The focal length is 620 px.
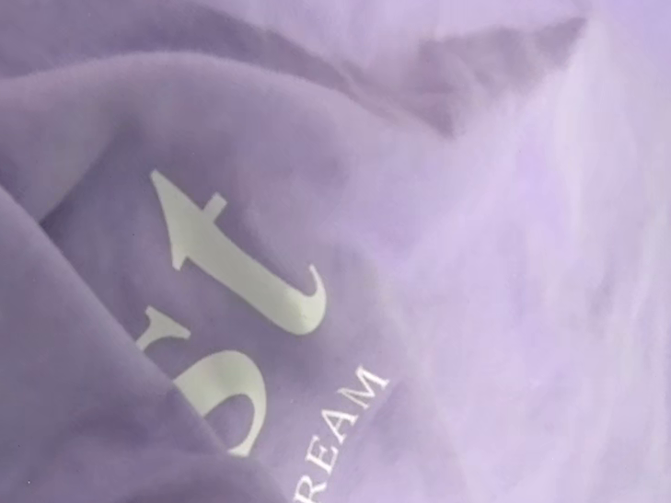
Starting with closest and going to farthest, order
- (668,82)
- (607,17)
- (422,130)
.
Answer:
(422,130) < (607,17) < (668,82)

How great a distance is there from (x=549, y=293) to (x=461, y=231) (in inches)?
1.56

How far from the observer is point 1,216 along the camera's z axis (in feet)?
0.278

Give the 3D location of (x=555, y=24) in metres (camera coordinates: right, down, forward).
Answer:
(0.058, -0.057, 0.190)

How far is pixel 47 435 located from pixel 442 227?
0.340ft

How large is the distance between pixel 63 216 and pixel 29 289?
0.052ft

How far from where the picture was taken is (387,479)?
146 mm

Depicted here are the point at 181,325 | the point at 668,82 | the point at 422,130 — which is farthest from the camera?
the point at 668,82

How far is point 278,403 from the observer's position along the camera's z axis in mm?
127

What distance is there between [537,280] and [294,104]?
0.294ft

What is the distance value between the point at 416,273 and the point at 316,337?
32 millimetres

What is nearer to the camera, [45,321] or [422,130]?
[45,321]

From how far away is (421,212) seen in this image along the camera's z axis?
0.154 meters

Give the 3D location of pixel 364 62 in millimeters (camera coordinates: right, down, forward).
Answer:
(5, -38, 144)

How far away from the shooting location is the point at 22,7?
3.78 inches

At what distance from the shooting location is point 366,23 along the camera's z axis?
144 millimetres

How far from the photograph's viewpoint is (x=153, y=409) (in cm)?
9.8

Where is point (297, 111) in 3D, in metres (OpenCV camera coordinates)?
(-0.009, -0.026, 0.131)

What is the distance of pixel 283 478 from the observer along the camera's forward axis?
126 millimetres

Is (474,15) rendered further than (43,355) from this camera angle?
Yes

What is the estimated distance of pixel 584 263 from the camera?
0.650 ft

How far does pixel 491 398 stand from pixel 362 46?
0.090 metres

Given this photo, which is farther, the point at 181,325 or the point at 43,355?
the point at 181,325
